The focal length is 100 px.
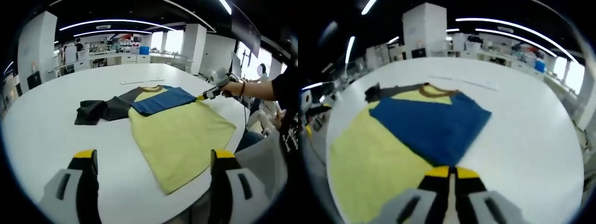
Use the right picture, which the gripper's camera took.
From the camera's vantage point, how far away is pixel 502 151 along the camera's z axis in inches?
5.69

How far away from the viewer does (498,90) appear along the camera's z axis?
0.304 m

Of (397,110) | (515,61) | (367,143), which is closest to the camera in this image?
(367,143)

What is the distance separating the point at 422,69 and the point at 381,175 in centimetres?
58.5

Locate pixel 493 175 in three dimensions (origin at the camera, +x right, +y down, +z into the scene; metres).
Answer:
(0.062, 0.079, 0.117)

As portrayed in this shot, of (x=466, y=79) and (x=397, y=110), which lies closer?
(x=397, y=110)

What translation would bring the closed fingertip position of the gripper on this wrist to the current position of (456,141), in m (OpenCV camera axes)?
(-0.002, -0.023, 0.026)

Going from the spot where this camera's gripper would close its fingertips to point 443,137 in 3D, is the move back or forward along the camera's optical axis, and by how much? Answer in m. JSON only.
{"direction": "forward", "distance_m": 0.034}

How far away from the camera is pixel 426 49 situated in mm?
2063

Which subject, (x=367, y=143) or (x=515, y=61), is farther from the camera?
(x=515, y=61)

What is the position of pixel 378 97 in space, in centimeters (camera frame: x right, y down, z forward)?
(-26.4, -8.8, 28.0)

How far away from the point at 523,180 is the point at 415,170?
0.168 metres

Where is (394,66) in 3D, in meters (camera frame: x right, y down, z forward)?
(-0.641, -0.624, 0.853)

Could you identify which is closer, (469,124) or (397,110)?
(469,124)

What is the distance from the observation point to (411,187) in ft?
0.341

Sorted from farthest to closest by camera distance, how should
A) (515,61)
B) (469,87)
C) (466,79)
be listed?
(515,61), (466,79), (469,87)

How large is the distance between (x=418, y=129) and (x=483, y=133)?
122 mm

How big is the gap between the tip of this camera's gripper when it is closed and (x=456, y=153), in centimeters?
1.3

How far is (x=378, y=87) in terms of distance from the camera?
32.3cm

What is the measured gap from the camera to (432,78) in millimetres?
394

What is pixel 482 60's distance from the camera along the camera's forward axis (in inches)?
88.14

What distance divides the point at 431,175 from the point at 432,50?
9.842 ft

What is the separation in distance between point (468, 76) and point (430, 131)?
32.5 cm

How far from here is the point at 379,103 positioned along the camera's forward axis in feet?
0.827

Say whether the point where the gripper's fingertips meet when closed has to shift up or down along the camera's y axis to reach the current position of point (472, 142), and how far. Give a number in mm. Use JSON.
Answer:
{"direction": "up", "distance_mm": 20}

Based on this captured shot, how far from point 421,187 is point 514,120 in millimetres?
225

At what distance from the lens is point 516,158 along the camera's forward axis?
0.430ft
